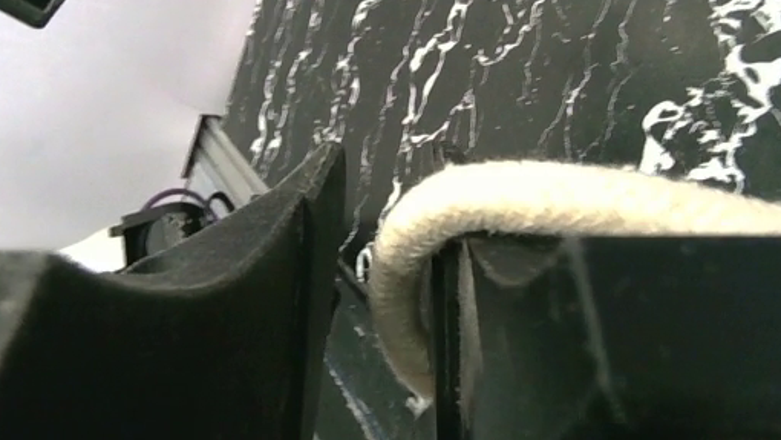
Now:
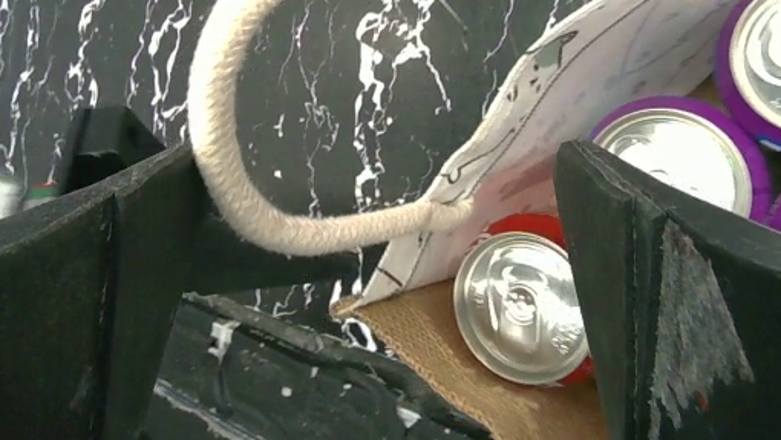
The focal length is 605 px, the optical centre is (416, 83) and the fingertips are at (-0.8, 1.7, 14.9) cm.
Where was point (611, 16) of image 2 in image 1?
out of view
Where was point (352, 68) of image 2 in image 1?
[631, 161]
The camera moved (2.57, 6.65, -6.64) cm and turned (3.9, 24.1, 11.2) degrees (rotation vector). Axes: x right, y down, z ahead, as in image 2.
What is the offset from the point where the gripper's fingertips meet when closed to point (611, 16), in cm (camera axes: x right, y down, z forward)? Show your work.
Match in image 1: out of view, so can't triangulate
Depth: about 19.4 cm
Right of the camera = (x - centre x) * depth / focal length = (611 - 416) * 19.4 / 605 = 6.3 cm
Down from the camera = (y - centre y) * depth / focal length = (16 - 83) * 19.4 / 605 = -2.1 cm
From the fingertips = (right, down, depth) - fingertips = (6.3, -2.1, 19.4) - (-0.8, 1.7, 14.9) = (7.1, -3.8, 4.5) cm
Between the fingers? no
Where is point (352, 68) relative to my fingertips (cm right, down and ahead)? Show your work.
Match in image 1: (631, 161)
Lens distortion: small
Corrected for the turn = (631, 161) rotated by (-3.9, -24.1, -11.2) degrees = (384, 181)
Parallax in y = 181 - 68 = 113 px
Pixels from centre = 181 - 83 = 98 px
Depth = (focal length * move down - pixels from centre * move ahead) / parallax = (605 * 6.65 - 98 * (-6.64)) / 113 = (4023.25 - (-650.72)) / 113 = 4673.97 / 113 = 41.4 cm
Right of the camera = (x - centre x) * depth / focal length = (352 - 416) * 41.4 / 605 = -4.4 cm
Down from the camera = (y - centre y) * depth / focal length = (68 - 83) * 41.4 / 605 = -1.0 cm
From the fingertips = (right, down, depth) - fingertips = (-4.4, -1.0, 41.4) - (-0.8, 1.7, 14.9) = (-3.6, -2.7, 26.5) cm
Between the fingers? no
